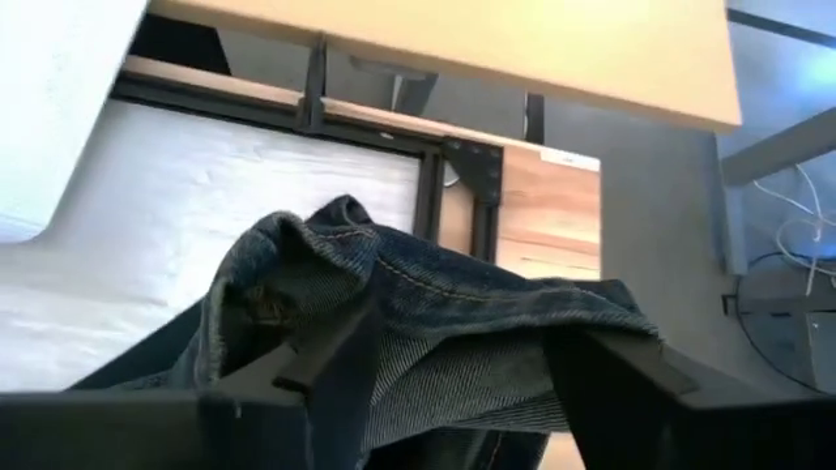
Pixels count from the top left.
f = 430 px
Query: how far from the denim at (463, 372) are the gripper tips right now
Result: About 1.6cm.
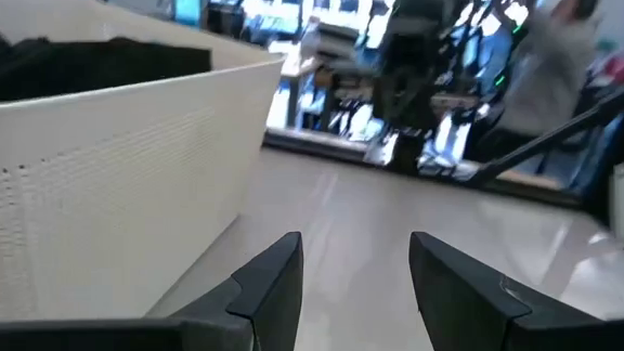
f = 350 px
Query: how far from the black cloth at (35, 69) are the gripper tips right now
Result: About 39.2cm.
